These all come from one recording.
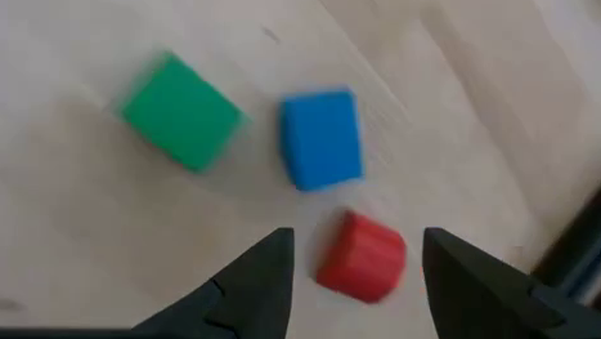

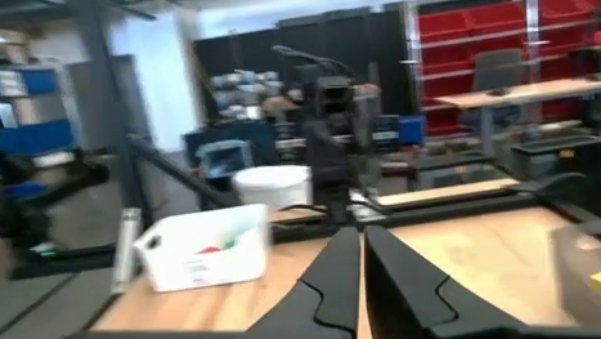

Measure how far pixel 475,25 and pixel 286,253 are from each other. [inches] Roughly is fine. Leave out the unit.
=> 152
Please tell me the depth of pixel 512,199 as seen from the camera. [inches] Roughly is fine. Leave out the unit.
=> 29
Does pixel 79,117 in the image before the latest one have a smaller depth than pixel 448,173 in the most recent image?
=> Yes
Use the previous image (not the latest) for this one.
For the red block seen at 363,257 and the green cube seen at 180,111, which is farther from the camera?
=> red block
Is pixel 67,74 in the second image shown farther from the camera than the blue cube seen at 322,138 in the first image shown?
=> Yes
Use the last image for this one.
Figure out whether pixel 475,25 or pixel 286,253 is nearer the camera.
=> pixel 286,253
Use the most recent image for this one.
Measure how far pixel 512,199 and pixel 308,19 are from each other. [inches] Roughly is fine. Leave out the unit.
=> 160
